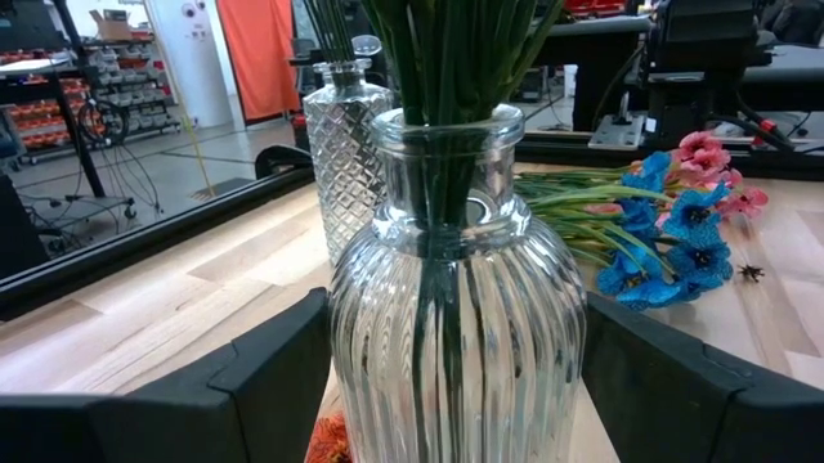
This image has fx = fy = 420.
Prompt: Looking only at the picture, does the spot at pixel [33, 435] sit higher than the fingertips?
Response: no

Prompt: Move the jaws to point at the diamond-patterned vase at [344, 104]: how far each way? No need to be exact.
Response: 51 mm to the left / 44 mm up

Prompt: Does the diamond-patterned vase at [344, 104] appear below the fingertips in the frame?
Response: no

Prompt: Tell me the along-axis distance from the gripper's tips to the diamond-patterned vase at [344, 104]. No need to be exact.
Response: 149 mm

